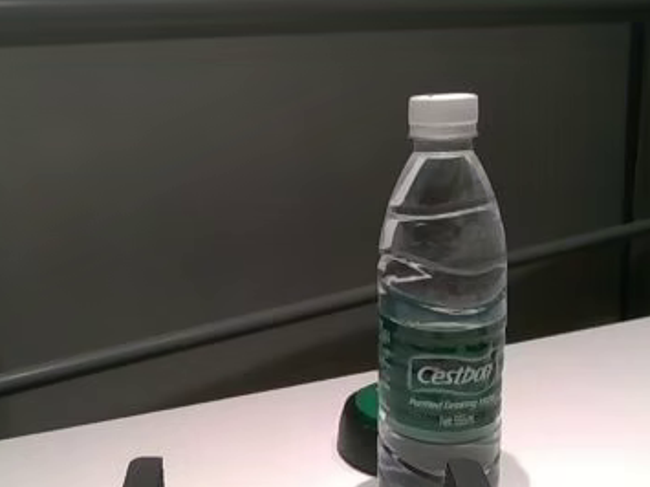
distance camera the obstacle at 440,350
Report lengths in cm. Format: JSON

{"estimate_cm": 34.4}

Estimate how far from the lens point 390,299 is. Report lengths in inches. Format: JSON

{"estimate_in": 13.8}

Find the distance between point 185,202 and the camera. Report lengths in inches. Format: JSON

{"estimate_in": 37.5}

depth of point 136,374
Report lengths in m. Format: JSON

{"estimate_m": 0.971}

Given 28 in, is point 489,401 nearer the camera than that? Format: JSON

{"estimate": true}

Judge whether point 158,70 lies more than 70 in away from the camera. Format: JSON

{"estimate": false}

